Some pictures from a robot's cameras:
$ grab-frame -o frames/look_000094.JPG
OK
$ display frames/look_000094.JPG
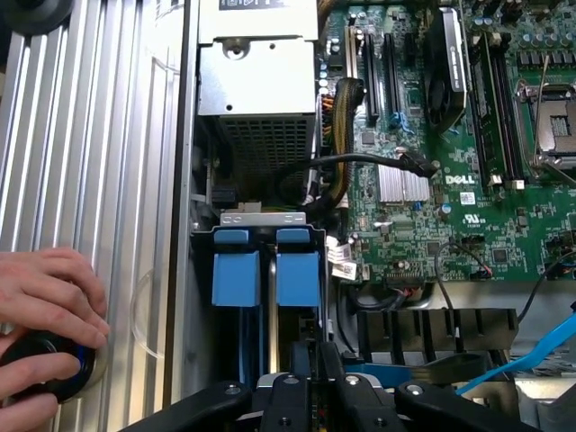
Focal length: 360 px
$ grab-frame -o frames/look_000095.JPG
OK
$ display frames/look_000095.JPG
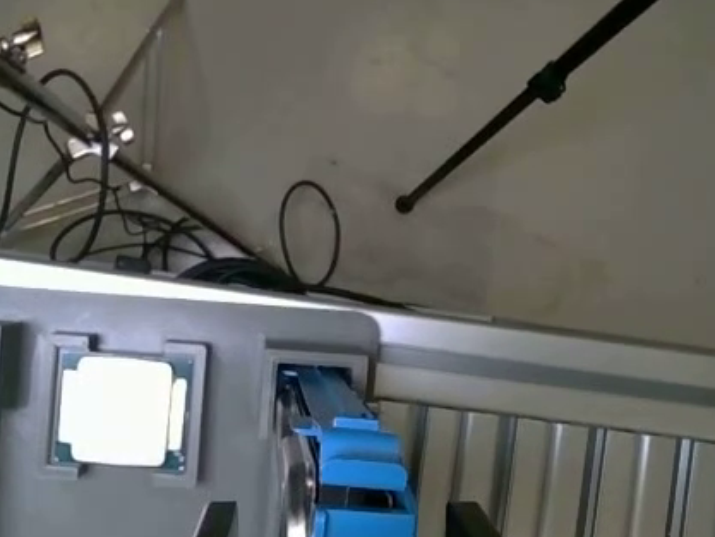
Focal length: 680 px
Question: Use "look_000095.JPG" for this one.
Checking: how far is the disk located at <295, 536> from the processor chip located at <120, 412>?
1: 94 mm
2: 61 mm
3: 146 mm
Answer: 3

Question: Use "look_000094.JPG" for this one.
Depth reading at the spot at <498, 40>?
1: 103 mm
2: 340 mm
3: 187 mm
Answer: 2

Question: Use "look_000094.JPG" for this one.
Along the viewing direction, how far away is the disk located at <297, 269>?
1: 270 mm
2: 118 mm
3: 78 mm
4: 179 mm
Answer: 4

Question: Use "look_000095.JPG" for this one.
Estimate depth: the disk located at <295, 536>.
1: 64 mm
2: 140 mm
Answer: 2

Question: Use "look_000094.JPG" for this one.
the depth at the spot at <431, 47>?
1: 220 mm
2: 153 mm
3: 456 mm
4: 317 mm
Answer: 4

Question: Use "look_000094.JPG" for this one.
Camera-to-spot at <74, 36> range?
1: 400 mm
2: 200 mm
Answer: 1

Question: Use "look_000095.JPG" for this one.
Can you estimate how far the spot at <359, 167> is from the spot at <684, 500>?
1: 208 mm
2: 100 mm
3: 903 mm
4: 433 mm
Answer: 3

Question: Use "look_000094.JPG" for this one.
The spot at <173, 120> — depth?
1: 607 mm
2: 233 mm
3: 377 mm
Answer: 3

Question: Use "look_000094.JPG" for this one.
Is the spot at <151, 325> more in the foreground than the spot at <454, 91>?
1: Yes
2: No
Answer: 2

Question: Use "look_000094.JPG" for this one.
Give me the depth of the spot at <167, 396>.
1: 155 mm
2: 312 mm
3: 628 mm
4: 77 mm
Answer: 1

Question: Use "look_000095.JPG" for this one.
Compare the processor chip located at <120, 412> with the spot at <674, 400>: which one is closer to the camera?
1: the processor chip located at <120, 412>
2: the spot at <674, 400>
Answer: 1

